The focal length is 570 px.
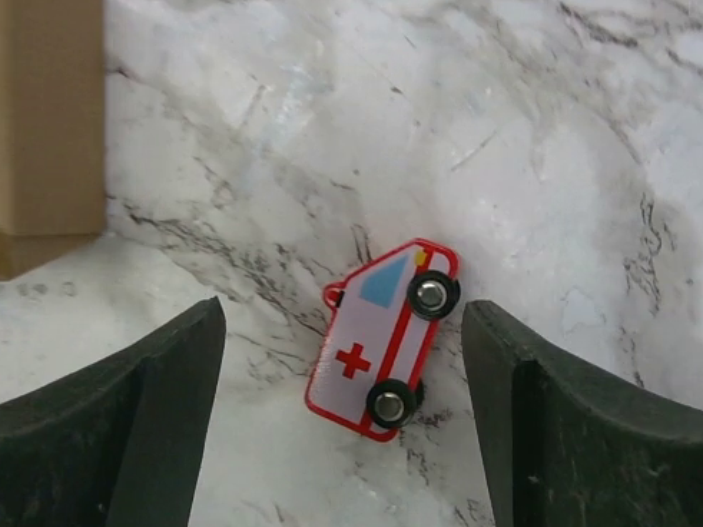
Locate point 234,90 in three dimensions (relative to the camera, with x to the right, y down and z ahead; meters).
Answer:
(-0.044, -0.065, 0.209)

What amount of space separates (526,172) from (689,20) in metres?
0.077

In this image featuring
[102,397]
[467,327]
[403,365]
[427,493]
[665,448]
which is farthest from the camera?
[427,493]

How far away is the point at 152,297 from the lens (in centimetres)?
21.9

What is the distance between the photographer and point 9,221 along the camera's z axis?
17.1 centimetres

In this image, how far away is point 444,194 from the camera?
0.667ft

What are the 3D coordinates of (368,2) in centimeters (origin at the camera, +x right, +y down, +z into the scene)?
(0.6, -9.5, 20.1)

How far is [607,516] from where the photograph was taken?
0.066 metres

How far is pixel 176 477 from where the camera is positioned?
11.3cm

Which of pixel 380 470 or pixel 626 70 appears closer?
pixel 626 70

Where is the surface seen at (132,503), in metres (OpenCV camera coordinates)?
(-0.035, 0.038, 0.092)

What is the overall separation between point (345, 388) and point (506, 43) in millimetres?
134

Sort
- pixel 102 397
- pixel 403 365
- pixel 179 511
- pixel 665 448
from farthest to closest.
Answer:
pixel 403 365, pixel 179 511, pixel 102 397, pixel 665 448

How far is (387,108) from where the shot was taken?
0.667ft

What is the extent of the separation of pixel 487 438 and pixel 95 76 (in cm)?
18.5

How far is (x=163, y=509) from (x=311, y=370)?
0.110m

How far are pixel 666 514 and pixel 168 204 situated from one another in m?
0.195

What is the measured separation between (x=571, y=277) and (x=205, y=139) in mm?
144

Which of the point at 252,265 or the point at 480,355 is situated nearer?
the point at 480,355

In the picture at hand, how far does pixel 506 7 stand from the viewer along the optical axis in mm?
195

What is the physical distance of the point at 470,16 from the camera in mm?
197

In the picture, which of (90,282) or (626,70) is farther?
(90,282)

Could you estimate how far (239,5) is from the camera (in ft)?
0.677
